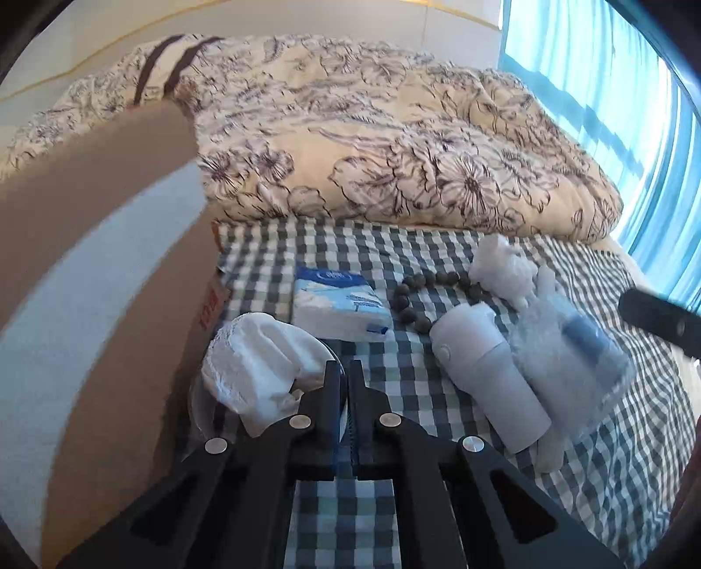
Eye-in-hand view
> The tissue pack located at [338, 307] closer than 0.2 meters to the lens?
yep
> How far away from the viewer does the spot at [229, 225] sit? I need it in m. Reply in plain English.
Measured from the camera, the spot at [229, 225] is 0.26 meters away.
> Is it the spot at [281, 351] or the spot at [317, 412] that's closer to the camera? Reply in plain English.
Checking the spot at [281, 351] against the spot at [317, 412], the one with less depth is the spot at [317, 412].
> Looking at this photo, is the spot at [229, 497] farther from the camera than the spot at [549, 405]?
nope
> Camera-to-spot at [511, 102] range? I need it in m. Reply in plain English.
Along the camera's viewing axis, the spot at [511, 102] is 0.33 meters out.
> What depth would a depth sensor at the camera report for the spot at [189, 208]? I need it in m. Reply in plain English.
Seen from the camera, the spot at [189, 208] lies at a depth of 0.12 meters.
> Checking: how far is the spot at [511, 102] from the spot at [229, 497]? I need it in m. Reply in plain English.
The real-world distance between the spot at [511, 102] and the spot at [229, 497] is approximately 0.62 meters.
